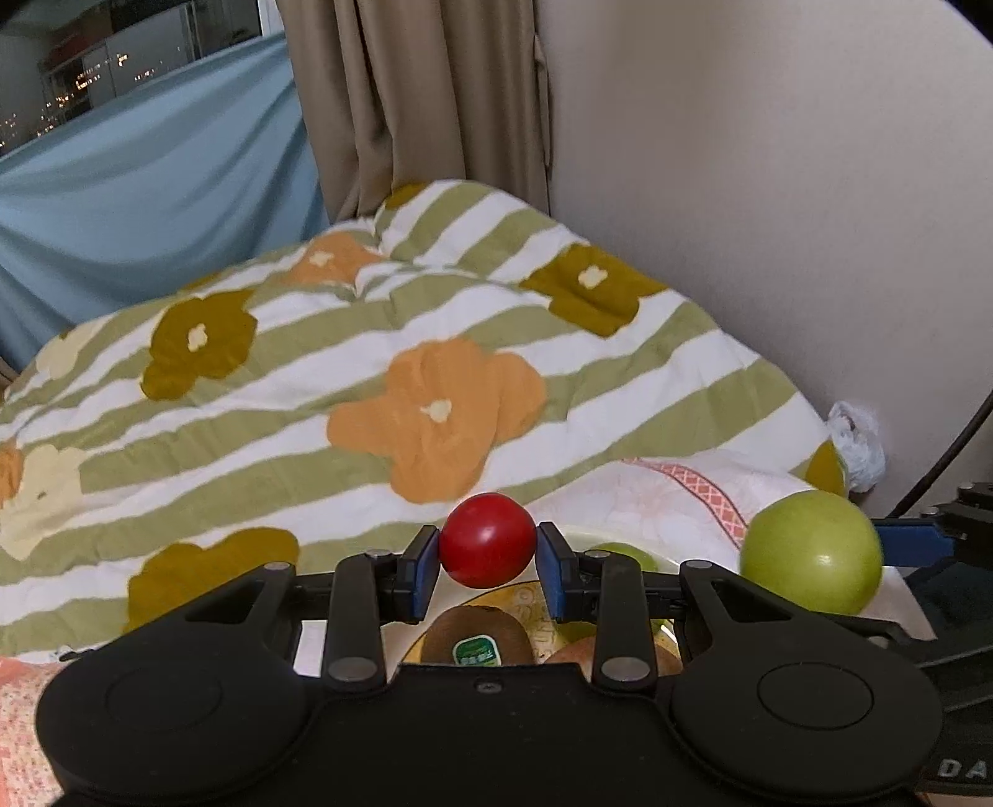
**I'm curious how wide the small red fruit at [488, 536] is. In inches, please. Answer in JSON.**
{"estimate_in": 1.2}

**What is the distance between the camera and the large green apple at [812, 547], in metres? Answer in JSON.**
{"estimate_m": 0.115}

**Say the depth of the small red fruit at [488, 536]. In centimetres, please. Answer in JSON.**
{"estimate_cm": 13.9}

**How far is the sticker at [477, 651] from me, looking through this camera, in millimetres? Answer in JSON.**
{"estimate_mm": 173}

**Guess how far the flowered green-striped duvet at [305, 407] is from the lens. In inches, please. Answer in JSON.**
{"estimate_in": 23.8}

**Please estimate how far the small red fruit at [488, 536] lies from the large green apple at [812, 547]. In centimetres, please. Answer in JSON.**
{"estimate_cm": 10.3}

